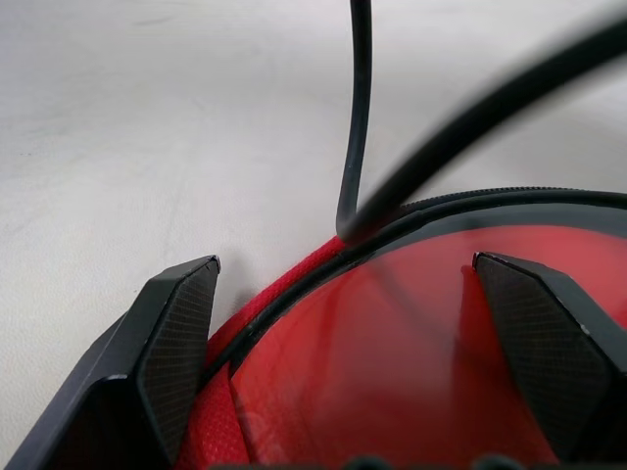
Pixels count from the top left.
<question>What distance is the surface at (467, 276) from the camera at?</question>
<answer>~104 mm.</answer>
<question>What distance is the surface at (238, 227) from the camera at?</question>
<answer>~124 mm.</answer>
<question>What distance is the surface at (219, 331) from the camera at?</question>
<answer>~92 mm.</answer>
<question>What distance is the surface at (164, 257) from the camera at?</question>
<answer>~116 mm.</answer>
<question>What distance is the surface at (483, 292) from the camera at?</question>
<answer>~101 mm.</answer>
<question>What distance is the surface at (350, 386) from the camera at?</question>
<answer>~85 mm.</answer>
<question>What is the distance between the camera and the surface at (52, 326)?</question>
<answer>~99 mm.</answer>
